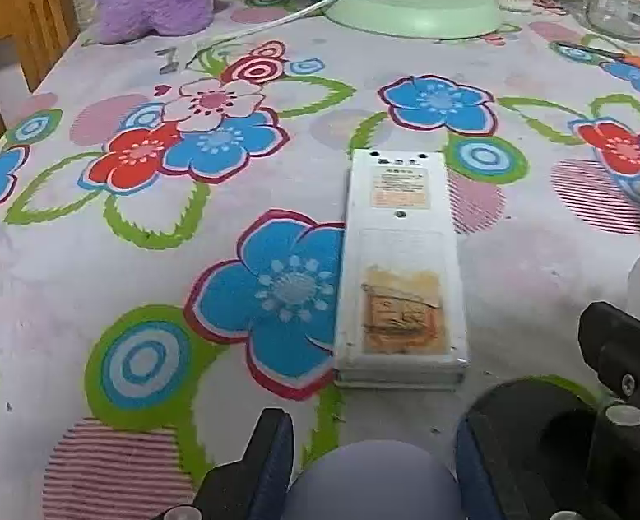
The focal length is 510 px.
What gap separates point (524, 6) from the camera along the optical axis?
0.47 meters

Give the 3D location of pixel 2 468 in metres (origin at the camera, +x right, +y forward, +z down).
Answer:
(-0.121, 0.151, 0.074)

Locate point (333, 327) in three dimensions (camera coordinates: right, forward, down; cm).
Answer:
(0.5, 19.0, 2.5)

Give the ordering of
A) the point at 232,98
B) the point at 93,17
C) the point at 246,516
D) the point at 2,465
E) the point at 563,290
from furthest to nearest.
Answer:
1. the point at 93,17
2. the point at 232,98
3. the point at 563,290
4. the point at 2,465
5. the point at 246,516

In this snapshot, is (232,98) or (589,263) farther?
(232,98)

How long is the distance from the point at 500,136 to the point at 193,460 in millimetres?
241

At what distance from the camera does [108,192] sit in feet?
0.85

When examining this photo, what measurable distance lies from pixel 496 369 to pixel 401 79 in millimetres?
233

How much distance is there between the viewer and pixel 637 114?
310 mm

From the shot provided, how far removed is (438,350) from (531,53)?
338 millimetres

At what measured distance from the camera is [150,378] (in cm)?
17.7

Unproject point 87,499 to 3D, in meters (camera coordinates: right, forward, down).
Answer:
(-0.081, 0.144, 0.079)

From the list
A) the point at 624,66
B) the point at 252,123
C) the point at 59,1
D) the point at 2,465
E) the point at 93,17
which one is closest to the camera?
the point at 2,465

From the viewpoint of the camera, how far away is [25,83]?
1.635ft

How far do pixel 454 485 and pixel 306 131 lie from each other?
0.23 meters

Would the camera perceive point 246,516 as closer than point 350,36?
Yes

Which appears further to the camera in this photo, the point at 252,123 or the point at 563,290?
the point at 252,123

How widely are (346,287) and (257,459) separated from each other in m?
0.09

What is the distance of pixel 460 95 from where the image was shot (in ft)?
1.03

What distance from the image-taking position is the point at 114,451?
157mm

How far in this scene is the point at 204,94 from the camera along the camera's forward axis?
331 millimetres

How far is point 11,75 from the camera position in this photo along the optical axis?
512 mm

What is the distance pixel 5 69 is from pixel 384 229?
56.7cm
